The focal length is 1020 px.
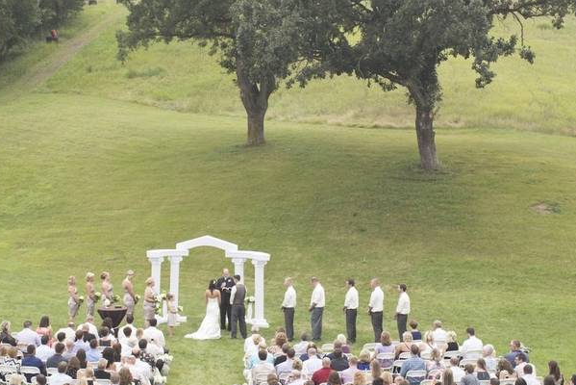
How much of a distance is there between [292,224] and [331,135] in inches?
551

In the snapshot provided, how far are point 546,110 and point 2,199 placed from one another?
28.7 meters

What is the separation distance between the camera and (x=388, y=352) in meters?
20.4

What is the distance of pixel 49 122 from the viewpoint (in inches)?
2244

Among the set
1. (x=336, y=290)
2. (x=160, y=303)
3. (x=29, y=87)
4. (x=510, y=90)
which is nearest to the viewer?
(x=160, y=303)

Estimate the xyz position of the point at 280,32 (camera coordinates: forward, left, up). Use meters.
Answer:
(37.95, 0.29, 5.94)

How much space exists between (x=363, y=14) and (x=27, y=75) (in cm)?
3996

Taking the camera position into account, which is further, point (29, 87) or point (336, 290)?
point (29, 87)

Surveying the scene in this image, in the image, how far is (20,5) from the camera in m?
72.8

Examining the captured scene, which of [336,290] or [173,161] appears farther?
[173,161]

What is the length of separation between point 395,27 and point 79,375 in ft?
75.5

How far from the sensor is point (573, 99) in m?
56.7

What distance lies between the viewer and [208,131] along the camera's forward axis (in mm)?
54952

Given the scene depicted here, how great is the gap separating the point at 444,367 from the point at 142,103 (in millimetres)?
47873

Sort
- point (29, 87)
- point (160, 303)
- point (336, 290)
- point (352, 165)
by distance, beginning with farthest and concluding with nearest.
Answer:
1. point (29, 87)
2. point (352, 165)
3. point (336, 290)
4. point (160, 303)

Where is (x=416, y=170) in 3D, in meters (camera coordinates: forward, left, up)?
(42.79, -5.33, 0.90)

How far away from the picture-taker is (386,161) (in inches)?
1775

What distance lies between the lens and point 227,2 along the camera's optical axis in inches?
1838

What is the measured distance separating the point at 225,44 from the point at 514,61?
2395 centimetres

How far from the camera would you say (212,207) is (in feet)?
136

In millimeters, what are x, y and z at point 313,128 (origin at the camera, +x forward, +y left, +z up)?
(55453, -1396, 3462)

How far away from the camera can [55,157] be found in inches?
1995

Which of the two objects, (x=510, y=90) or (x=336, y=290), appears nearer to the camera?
(x=336, y=290)
